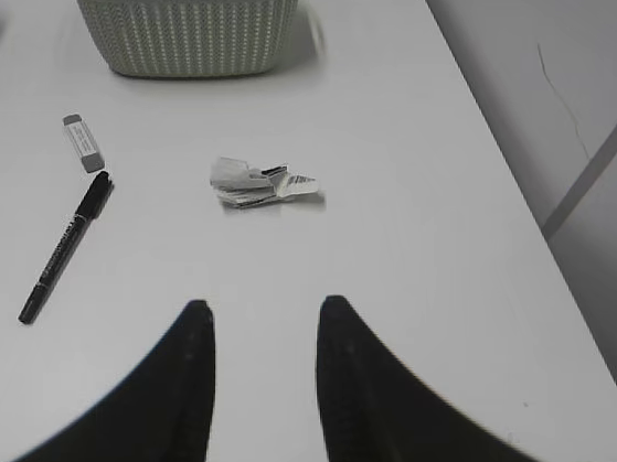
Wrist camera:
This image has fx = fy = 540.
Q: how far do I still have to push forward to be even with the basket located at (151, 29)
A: 39.0 centimeters forward.
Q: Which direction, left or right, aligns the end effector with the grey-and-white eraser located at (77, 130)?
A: I'd say left.
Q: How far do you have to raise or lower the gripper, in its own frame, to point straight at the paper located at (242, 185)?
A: In the gripper's own frame, the vertical correction needed to align with the paper located at (242, 185) is 6.8 centimeters down.
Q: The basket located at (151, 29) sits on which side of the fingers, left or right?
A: The basket located at (151, 29)? left.
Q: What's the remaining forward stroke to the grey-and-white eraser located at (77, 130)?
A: 34.7 centimeters from the fingertips.
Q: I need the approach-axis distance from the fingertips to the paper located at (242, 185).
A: 29.3 centimeters more.
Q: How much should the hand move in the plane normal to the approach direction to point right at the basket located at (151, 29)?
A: The gripper should go 9.2 centimeters left and 3.7 centimeters up.
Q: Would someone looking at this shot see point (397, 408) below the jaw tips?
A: Yes.
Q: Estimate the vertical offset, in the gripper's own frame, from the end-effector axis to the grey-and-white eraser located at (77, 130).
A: You'd move 3.9 centimeters down.
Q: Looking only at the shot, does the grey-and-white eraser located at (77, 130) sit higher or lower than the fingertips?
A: In the shot, the grey-and-white eraser located at (77, 130) appears higher than the fingertips.
